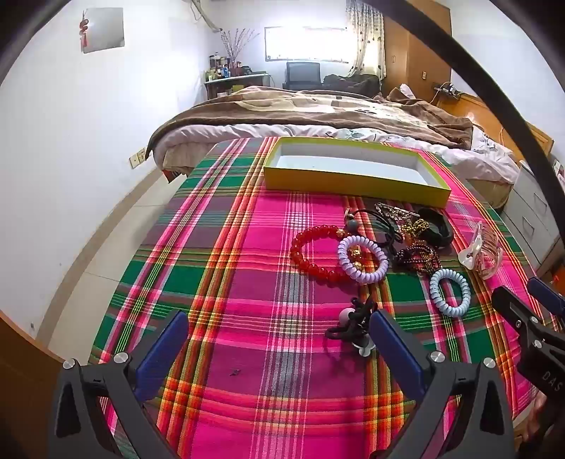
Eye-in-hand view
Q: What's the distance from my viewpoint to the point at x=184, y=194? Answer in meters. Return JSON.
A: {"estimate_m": 0.30}
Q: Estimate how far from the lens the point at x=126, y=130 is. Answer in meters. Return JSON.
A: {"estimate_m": 1.07}
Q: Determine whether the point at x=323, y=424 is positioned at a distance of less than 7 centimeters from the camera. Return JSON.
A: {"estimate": false}
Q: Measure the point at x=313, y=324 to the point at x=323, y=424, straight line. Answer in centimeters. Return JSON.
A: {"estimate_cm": 8}
